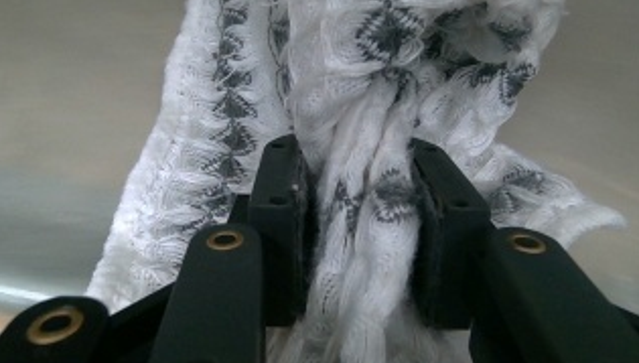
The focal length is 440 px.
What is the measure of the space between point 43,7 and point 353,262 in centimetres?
13.0

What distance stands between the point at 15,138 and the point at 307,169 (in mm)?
83

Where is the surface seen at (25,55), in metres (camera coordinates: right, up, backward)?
(-0.087, 0.037, -0.127)

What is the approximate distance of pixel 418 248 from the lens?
83 mm

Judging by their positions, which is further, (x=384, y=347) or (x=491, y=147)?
(x=491, y=147)

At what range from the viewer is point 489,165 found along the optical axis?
98mm

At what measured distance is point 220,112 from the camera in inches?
4.15

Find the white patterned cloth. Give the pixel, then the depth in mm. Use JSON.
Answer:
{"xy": [372, 67], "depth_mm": 86}

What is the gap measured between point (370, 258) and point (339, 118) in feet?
0.096

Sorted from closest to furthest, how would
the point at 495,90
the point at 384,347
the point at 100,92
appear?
the point at 384,347
the point at 495,90
the point at 100,92

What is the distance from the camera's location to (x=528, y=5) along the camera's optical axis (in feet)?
0.282

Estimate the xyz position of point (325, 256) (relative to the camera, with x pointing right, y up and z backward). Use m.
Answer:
(0.001, -0.014, -0.082)

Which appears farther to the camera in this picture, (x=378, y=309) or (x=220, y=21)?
(x=220, y=21)

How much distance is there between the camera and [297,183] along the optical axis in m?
0.083

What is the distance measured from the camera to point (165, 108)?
0.106m

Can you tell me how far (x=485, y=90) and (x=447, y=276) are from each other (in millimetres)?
44

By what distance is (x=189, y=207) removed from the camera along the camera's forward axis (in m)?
0.095

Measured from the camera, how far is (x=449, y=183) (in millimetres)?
80
